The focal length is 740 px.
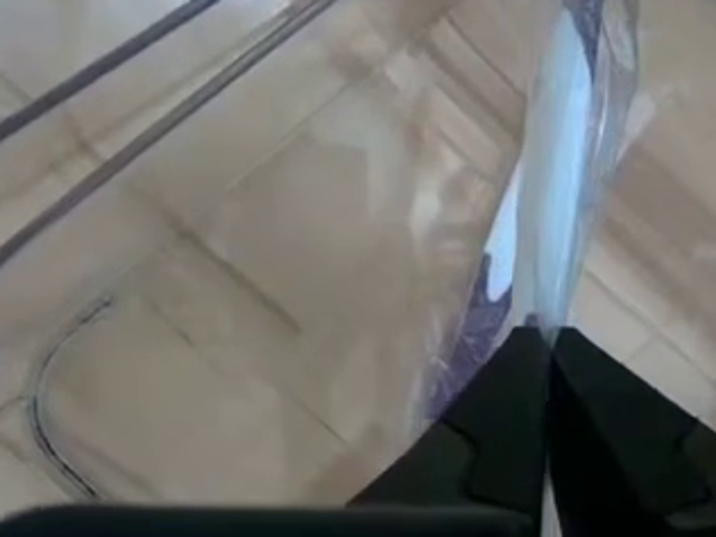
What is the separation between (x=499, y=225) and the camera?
8.26 inches

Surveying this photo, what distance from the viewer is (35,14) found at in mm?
196

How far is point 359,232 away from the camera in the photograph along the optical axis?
0.208m

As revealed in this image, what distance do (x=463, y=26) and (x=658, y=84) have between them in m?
0.062

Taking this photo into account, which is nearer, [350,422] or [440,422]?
[440,422]

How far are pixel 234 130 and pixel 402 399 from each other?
0.088 metres

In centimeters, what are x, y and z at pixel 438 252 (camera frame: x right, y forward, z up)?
(2.4, 21.0, 0.5)

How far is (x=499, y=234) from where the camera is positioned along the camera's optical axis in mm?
210

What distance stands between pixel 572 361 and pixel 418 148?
12.6 centimetres

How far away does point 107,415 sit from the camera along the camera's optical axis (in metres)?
0.209

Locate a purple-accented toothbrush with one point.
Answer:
(549,162)

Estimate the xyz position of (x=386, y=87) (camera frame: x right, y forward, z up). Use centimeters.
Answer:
(0.8, 20.4, 5.0)

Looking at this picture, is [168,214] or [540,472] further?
[168,214]

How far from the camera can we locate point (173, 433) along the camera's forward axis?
0.693ft

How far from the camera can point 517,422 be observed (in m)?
0.073

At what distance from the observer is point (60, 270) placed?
0.205m

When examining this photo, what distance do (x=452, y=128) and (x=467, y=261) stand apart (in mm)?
38
